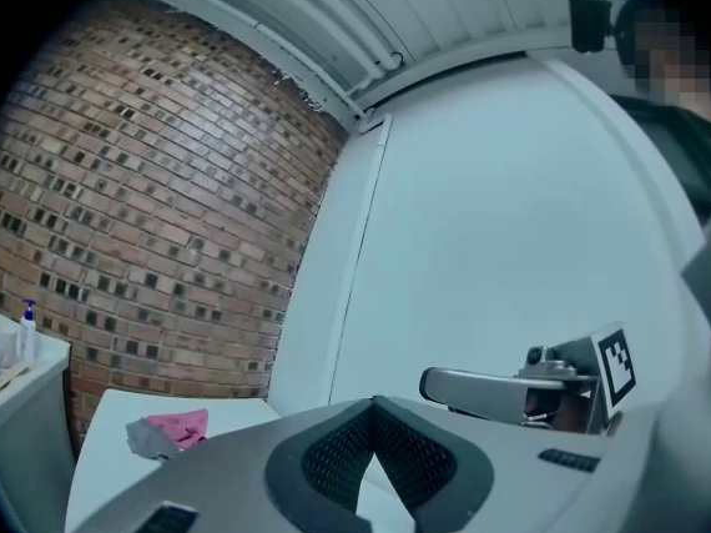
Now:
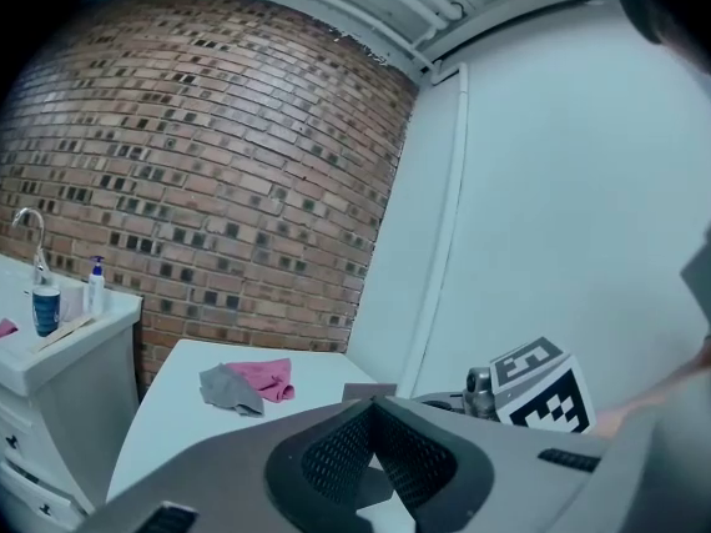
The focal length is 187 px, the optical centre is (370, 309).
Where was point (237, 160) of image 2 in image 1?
[160, 209]
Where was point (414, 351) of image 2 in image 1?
[320, 396]
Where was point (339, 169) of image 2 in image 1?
[258, 218]
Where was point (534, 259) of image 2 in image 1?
[415, 311]
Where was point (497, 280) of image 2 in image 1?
[384, 330]
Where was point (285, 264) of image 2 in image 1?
[201, 313]
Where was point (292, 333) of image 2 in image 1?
[210, 381]
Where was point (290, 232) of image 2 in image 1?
[205, 282]
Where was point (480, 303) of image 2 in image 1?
[372, 352]
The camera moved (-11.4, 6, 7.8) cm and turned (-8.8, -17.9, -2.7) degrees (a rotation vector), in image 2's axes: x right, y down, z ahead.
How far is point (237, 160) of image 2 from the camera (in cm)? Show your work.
In image 1: (160, 209)
Lens distortion: too large to triangulate
Estimated depth ≈ 47.8 cm
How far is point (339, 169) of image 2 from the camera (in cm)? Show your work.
In image 1: (258, 218)
Lens distortion: too large to triangulate
Estimated depth ≈ 69.3 cm
